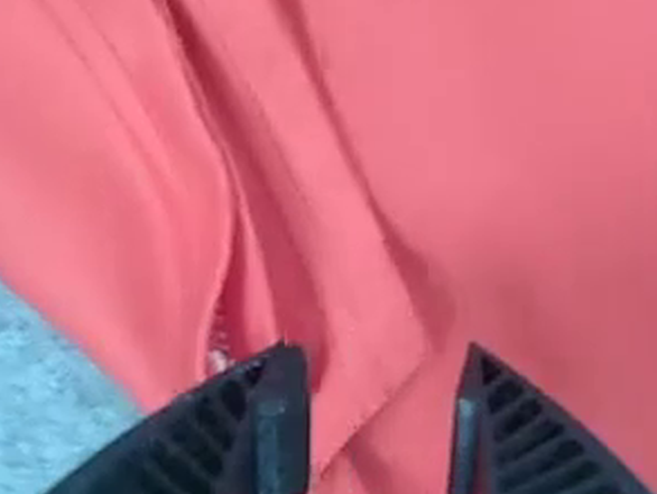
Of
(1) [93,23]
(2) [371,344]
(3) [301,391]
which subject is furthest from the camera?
(2) [371,344]

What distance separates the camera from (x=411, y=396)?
0.21 meters

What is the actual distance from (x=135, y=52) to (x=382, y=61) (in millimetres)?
45

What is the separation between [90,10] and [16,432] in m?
0.09

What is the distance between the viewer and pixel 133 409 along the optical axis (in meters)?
0.21

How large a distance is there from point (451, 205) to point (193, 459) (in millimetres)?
100

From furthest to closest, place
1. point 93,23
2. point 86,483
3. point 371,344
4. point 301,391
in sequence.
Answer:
point 371,344 → point 93,23 → point 301,391 → point 86,483

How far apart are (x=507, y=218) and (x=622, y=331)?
0.04m

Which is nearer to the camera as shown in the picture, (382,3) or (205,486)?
(205,486)

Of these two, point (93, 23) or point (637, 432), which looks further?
point (637, 432)

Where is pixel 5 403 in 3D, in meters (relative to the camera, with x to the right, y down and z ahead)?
(-0.065, 0.031, 0.208)

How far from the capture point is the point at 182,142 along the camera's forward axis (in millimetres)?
186

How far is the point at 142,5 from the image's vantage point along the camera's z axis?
0.585 ft

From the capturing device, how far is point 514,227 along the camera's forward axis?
7.86 inches

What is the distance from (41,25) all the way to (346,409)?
0.312ft

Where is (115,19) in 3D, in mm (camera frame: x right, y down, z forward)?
(-38, -40, 179)

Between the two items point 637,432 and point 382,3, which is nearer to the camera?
point 382,3

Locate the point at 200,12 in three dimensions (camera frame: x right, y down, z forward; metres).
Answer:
(-0.023, -0.042, 0.181)

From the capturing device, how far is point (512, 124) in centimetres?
19.2

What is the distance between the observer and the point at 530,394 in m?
0.12

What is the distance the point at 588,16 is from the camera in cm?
18.6

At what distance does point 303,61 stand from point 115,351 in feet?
0.21

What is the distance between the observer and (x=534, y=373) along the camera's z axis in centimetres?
21.1
